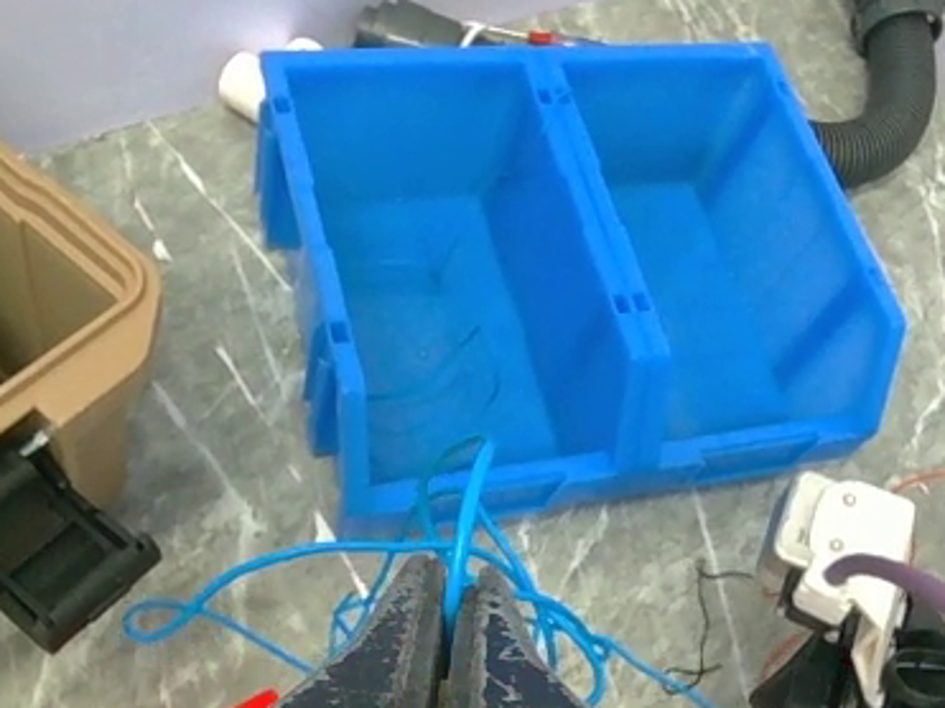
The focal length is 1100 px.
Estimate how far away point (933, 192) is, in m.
0.805
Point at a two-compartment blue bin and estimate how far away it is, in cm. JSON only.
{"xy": [594, 291], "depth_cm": 55.6}
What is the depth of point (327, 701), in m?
0.094
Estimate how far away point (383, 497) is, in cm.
52.5
